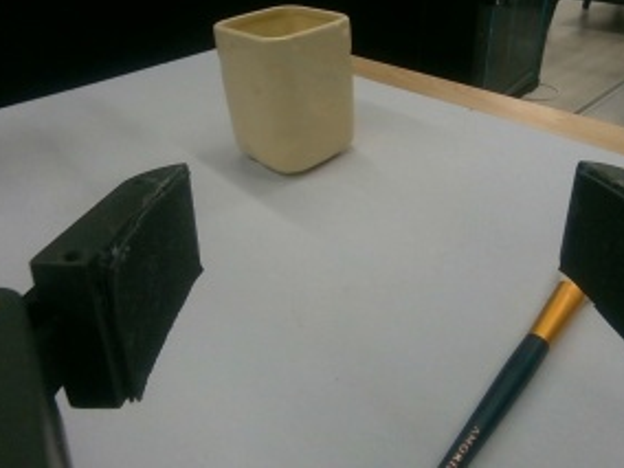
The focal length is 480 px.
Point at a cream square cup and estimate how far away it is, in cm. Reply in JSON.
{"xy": [280, 45], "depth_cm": 32.0}
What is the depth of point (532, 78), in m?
2.156
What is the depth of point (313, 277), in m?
0.285
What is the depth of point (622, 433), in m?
0.194
